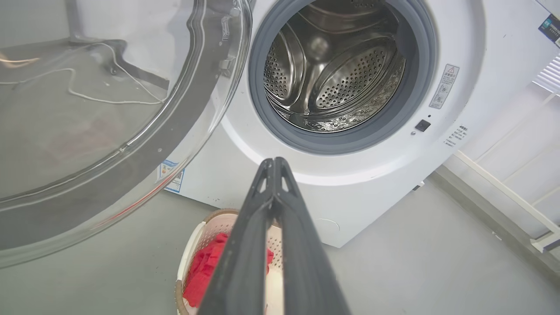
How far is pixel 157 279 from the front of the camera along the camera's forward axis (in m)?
0.472

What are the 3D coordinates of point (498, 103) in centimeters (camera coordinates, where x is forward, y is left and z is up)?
(38.6, -41.6, 9.1)

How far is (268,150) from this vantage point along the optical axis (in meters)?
0.511

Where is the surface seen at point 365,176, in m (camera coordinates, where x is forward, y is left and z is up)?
(0.520, -0.211, -0.061)

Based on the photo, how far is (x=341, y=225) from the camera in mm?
633

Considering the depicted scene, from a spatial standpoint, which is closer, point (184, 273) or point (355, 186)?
point (184, 273)

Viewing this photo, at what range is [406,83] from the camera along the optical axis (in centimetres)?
41.5

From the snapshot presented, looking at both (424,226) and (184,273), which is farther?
(424,226)

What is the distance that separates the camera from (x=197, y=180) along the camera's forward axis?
56.9 centimetres

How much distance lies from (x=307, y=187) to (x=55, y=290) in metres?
0.557

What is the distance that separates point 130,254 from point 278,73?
2.267 ft

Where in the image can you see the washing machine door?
(87, 123)

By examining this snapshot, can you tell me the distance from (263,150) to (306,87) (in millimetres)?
406

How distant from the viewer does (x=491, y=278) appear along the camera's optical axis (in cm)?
95.2

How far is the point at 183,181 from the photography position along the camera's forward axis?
1.887 feet

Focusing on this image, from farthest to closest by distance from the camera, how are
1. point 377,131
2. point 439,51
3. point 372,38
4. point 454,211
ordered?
point 454,211 → point 372,38 → point 377,131 → point 439,51

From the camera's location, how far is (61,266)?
41.6 centimetres

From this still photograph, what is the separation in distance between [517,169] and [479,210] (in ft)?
1.130
